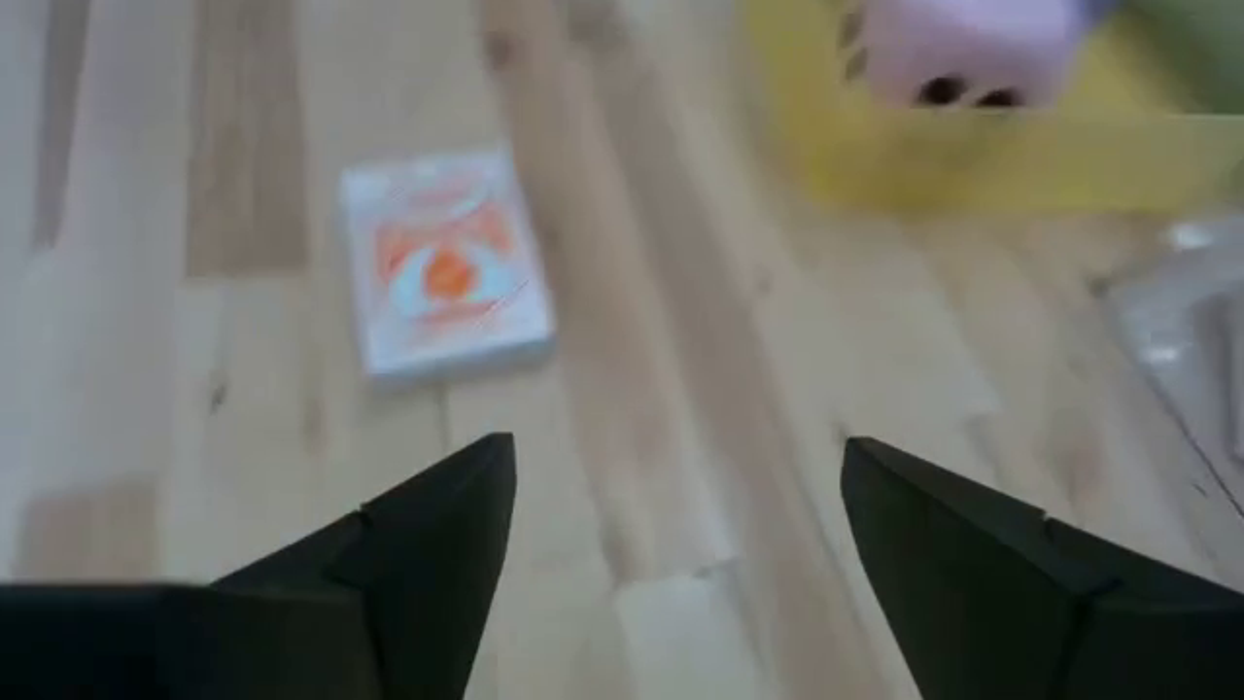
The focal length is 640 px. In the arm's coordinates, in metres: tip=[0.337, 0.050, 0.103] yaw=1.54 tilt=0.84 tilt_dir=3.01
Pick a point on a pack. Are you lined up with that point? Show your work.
Pack: pixel (444, 263)
Going straight down, the gripper lands at: (615, 567)
Gap right in the image ≈ -0.070 m
Gap up in the image ≈ 0.115 m
Image right, in the arm's axes = (cos(yaw), sin(yaw)) = (cos(1.54), sin(1.54)) = (0.031, 1.000)
Image up, in the arm's axes = (-sin(yaw), cos(yaw)) = (-1.000, 0.031)
Move = gap right * image right + gap up * image up = -0.070 * (0.031, 1.000) + 0.115 * (-1.000, 0.031) = (-0.117, -0.066) m
New position = tip + move = (0.337, 0.050) + (-0.117, -0.066) = (0.220, -0.016) m
Length of the move = sqrt((-0.117)^2 + (-0.066)^2) = 0.134 m
Lined up (within 0.02 m)? 0.134 >= 0.02, so no
